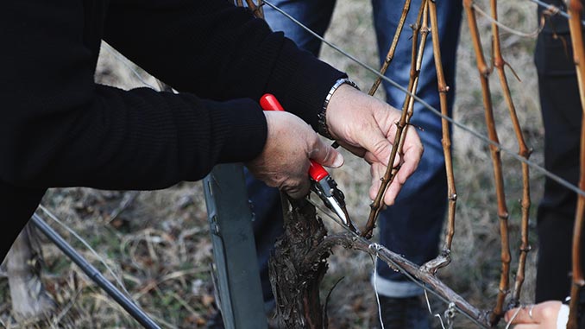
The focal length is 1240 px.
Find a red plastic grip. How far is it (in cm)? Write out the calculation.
Location: (277, 106)
Edge pixels: (264, 94), (322, 179)
Size in the image = sqrt((322 - 264)**2 + (179 - 94)**2) = 103 px
Real size ~ 11.5 cm
Distance = focal length * real size / size in the image = 1240 * 11.5 / 103 = 138.4 cm
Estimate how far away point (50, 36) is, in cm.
117.5
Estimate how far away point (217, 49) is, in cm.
143.0
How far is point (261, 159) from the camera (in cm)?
129.9
